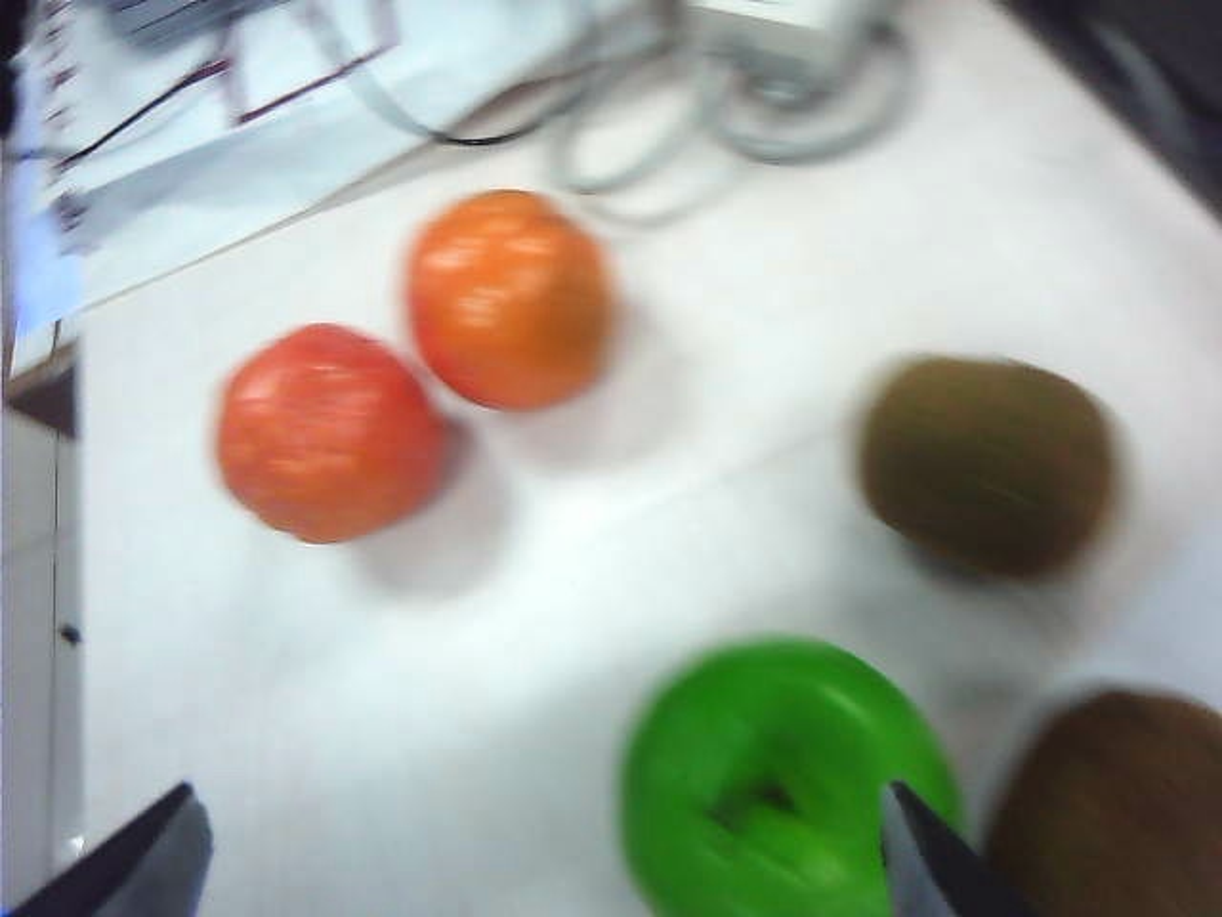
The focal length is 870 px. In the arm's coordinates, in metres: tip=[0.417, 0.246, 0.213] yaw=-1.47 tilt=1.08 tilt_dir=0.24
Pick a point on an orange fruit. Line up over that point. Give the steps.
Orange fruit: at (510, 306)
Going straight down, the gripper lands at: (713, 870)
Gap right in the image ≈ -0.061 m
Gap up in the image ≈ 0.164 m
Image right, in the arm's axes = (cos(yaw), sin(yaw)) = (cos(-1.47), sin(-1.47)) = (0.101, -0.995)
Image up, in the arm's axes = (-sin(yaw), cos(yaw)) = (0.995, 0.101)
Move = gap right · image right + gap up · image up = -0.061 · (0.101, -0.995) + 0.164 · (0.995, 0.101) = (0.157, 0.077) m
New position = tip + move = (0.417, 0.246) + (0.157, 0.077) = (0.574, 0.323) m
Length of the move = √(0.157² + 0.077²) = 0.175 m
Lined up before the move (within 0.02 m)? 0.175 ≥ 0.02, so no
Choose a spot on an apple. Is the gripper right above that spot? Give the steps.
Apple: at (766, 753)
Going straight down, the gripper lands at: (713, 870)
Gap right in the image ≈ 0.012 m
Gap up in the image ≈ 0.024 m
Image right, in the arm's axes = (cos(yaw), sin(yaw)) = (cos(-1.47), sin(-1.47)) = (0.101, -0.995)
Image up, in the arm's axes = (-sin(yaw), cos(yaw)) = (0.995, 0.101)
Move = gap right · image right + gap up · image up = 0.012 · (0.101, -0.995) + 0.024 · (0.995, 0.101) = (0.025, -0.010) m
New position = tip + move = (0.417, 0.246) + (0.025, -0.010) = (0.442, 0.236) m
Length of the move = √(0.025² + (-0.010)²) = 0.027 m
Lined up (within 0.02 m)? 0.027 ≥ 0.02, so no
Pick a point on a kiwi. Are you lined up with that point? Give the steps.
Kiwi: at (986, 453)
Going straight down, the gripper lands at: (713, 870)
Gap right in the image ≈ 0.072 m
Gap up in the image ≈ 0.098 m
Image right, in the arm's axes = (cos(yaw), sin(yaw)) = (cos(-1.47), sin(-1.47)) = (0.101, -0.995)
Image up, in the arm's axes = (-sin(yaw), cos(yaw)) = (0.995, 0.101)
Move = gap right · image right + gap up · image up = 0.072 · (0.101, -0.995) + 0.098 · (0.995, 0.101) = (0.105, -0.062) m
New position = tip + move = (0.417, 0.246) + (0.105, -0.062) = (0.522, 0.184) m
Length of the move = √(0.105² + (-0.062)²) = 0.122 m
Lined up (within 0.02 m)? 0.122 ≥ 0.02, so no
